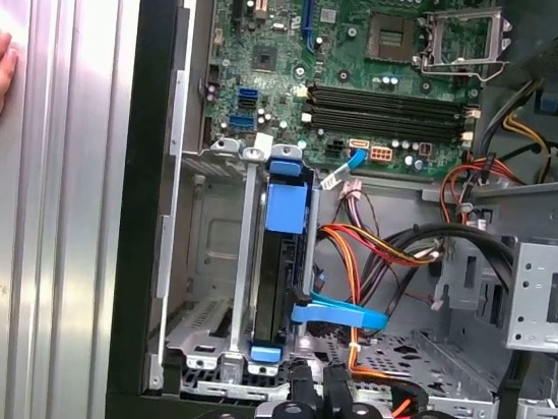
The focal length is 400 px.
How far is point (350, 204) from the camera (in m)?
0.356
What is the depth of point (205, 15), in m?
0.331
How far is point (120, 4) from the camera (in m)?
0.370
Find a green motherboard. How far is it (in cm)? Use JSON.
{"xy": [311, 68], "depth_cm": 35.9}
